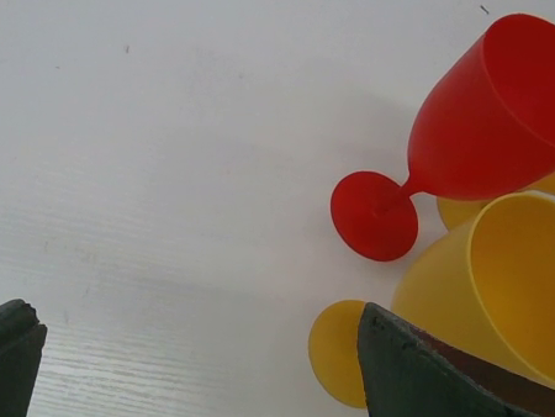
Operator: what depth is the red plastic goblet at pixel [516, 142] at
Robot: 25.5 centimeters.
Operator: How far sideways must you move the gripper to be aligned with the red plastic goblet at pixel [516, 142]?
Robot: Right 14.9 centimeters.
